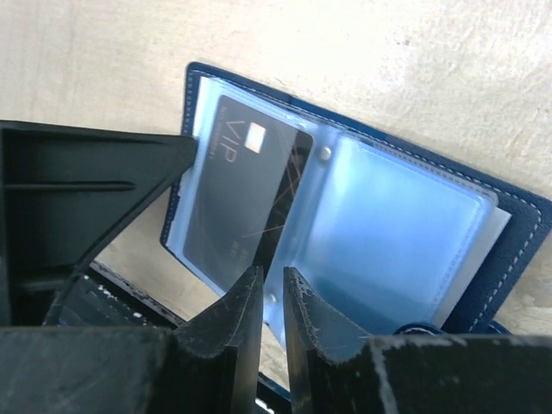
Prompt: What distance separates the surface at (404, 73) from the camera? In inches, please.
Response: Depth: 5.2 inches.

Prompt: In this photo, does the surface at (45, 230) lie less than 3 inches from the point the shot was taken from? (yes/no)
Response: No

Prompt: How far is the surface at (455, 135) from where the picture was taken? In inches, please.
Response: Maybe 5.0 inches.

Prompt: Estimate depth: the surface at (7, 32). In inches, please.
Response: It's roughly 10.7 inches from the lens.

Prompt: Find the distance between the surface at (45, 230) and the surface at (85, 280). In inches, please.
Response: Approximately 5.6 inches.

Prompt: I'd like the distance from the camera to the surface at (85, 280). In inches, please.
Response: 10.9 inches or so.

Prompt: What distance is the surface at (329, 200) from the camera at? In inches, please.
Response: Estimated at 5.8 inches.

